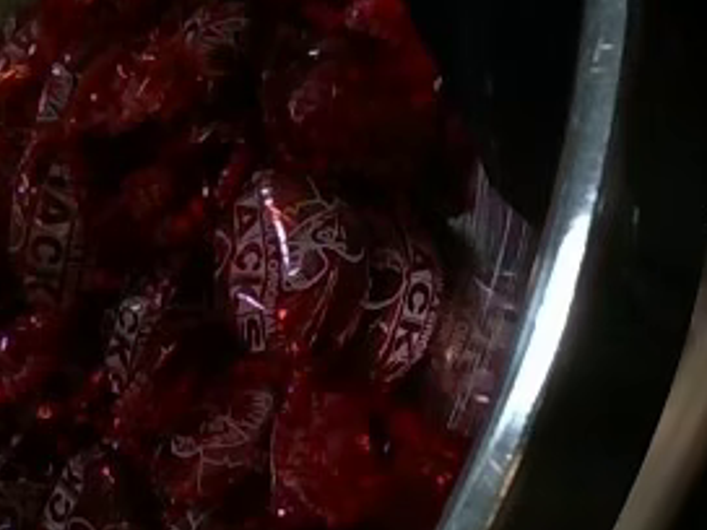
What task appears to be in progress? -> The camera appears to be positioned over a container of wrapped items, possibly in order to pick some out, although no grasp is visible.
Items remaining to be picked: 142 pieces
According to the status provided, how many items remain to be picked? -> 142 pieces
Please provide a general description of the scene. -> Many red items in clear, printed wrappers are piled together, and they look like individually wrapped sweets. A shiny, curved rim runs down the right side, apparently belonging to the container that holds them. The surroundings are mostly dark.
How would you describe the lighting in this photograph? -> Dim, with a few bright reflections.
Please estimate how far point x=240, y=474 lies from the red sweets at x=201, y=313. Answer in a sentence. -> In the real scene, point x=240, y=474 and the red sweets at x=201, y=313 are separated by 0.9 inches, point to point.
How far does the camera sit from the red sweets at x=201, y=313? Answer in a sentence. -> In this image, the depth of the red sweets at x=201, y=313 is roughly 6.0 inches.
